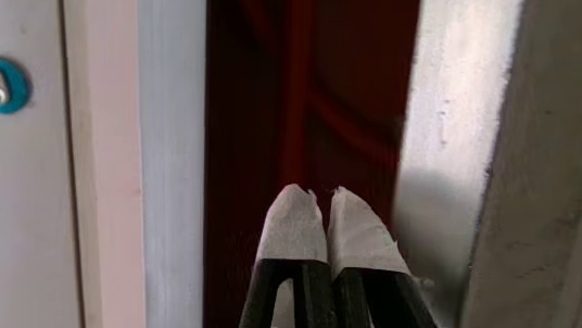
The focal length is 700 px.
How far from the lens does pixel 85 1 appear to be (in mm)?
604

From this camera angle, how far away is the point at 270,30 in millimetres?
510

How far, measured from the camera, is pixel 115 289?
66.0 centimetres

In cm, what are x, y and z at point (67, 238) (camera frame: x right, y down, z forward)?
(-22.1, 7.4, 68.3)

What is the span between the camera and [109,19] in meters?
0.580

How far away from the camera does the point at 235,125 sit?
0.534 metres

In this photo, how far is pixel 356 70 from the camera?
0.564 meters

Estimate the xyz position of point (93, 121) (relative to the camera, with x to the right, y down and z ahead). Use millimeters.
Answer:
(-172, -36, 613)

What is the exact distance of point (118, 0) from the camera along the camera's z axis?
22.39 inches

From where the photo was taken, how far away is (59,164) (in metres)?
0.659

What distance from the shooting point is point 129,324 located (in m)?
0.668

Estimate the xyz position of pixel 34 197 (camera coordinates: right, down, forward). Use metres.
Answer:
(-0.249, 0.033, 0.671)
